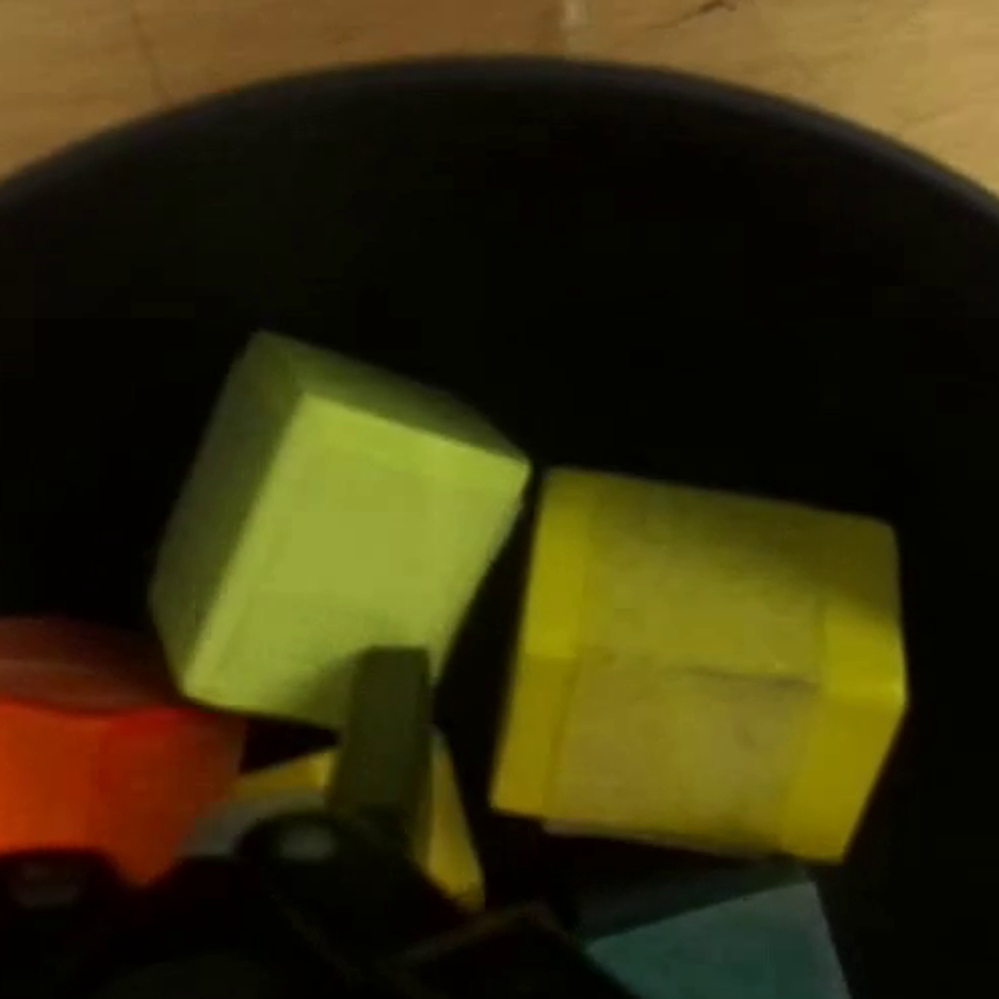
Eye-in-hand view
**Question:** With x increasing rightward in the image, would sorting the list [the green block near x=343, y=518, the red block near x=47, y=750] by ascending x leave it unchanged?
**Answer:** no

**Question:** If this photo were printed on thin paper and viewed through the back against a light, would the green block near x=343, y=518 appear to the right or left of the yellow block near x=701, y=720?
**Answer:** right

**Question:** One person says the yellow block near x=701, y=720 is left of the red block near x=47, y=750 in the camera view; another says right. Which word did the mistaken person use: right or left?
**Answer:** left

